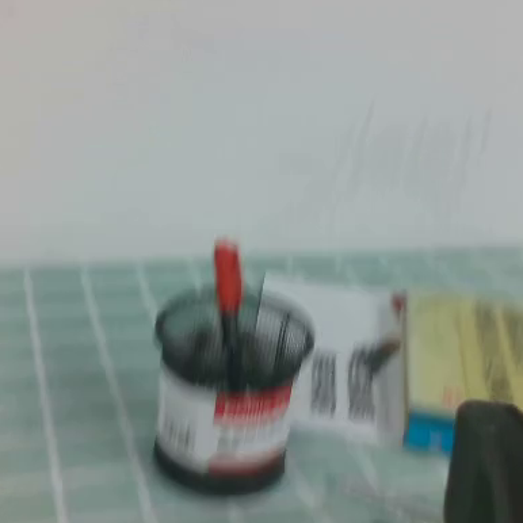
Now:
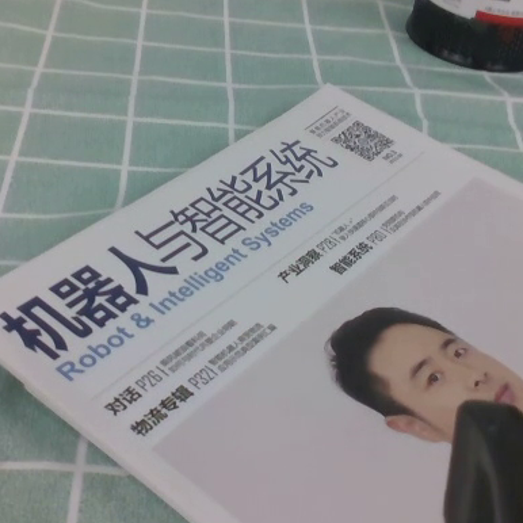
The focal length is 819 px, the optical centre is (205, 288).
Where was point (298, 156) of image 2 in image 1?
out of view
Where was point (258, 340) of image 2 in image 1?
out of view
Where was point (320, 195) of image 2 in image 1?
out of view
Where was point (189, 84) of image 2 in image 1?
out of view
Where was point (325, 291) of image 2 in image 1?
out of view
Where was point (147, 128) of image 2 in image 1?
out of view
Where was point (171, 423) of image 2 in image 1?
out of view
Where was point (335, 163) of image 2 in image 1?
out of view
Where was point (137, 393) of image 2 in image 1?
out of view
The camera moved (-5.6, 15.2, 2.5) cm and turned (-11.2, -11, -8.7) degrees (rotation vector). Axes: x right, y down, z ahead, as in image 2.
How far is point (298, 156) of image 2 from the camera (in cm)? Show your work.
Match in image 1: out of view, so can't triangulate
Estimated depth ≈ 34.1 cm
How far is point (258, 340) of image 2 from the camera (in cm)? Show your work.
Match in image 1: out of view, so can't triangulate
Estimated depth ≈ 25.6 cm
